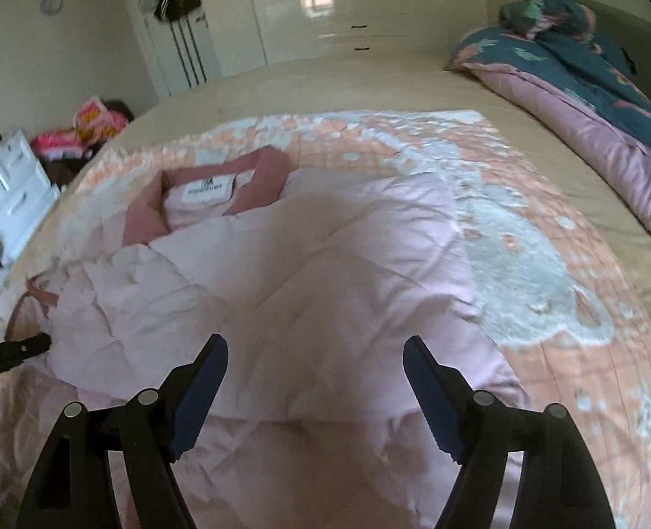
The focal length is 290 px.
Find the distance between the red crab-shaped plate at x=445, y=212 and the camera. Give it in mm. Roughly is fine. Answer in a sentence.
I can't see the red crab-shaped plate here.
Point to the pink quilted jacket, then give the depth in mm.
x=300, y=259, 202 millimeters
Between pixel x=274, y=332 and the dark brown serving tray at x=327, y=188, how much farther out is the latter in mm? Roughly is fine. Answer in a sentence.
I can't find the dark brown serving tray in this picture.
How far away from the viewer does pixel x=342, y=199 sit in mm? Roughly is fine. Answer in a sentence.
The depth of pixel x=342, y=199 is 230 millimeters.
